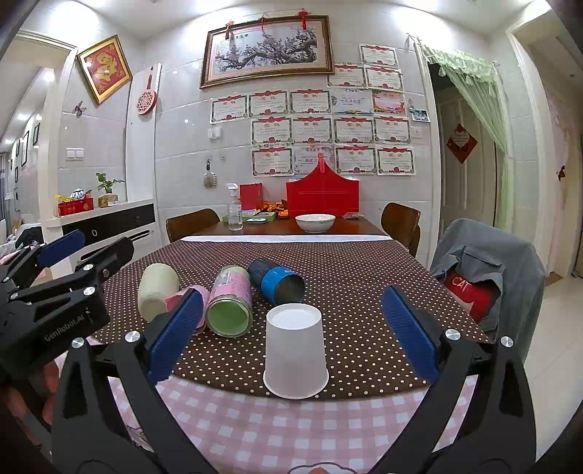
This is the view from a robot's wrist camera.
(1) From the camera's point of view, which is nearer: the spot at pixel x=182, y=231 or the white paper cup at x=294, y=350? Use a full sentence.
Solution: Between the spot at pixel x=182, y=231 and the white paper cup at x=294, y=350, the lens is nearest to the white paper cup at x=294, y=350.
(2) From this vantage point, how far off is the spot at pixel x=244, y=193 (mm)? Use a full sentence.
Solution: In this image, the depth of the spot at pixel x=244, y=193 is roughly 1360 mm.
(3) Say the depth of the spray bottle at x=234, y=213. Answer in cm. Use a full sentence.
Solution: The estimated depth of the spray bottle at x=234, y=213 from the camera is 102.7 cm.
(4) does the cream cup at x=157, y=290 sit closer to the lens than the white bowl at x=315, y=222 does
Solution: Yes
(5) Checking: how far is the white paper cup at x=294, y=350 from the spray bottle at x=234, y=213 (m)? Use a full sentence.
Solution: As the crow flies, the white paper cup at x=294, y=350 to the spray bottle at x=234, y=213 is 0.904 m.
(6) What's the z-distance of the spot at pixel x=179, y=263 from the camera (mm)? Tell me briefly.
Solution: The depth of the spot at pixel x=179, y=263 is 589 mm.
